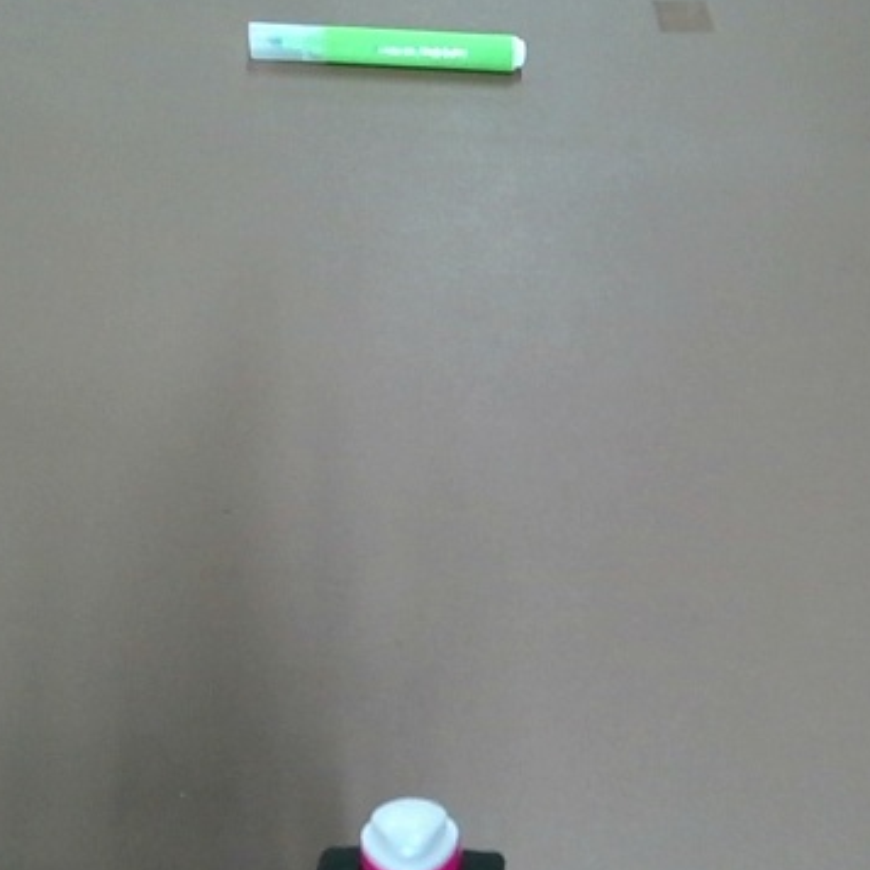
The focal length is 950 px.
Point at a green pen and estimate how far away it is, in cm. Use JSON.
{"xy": [274, 40], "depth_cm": 44.3}
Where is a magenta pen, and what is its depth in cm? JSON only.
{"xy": [410, 844], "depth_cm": 14.3}
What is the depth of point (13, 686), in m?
0.328
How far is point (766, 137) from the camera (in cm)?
46.0
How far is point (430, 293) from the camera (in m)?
0.405
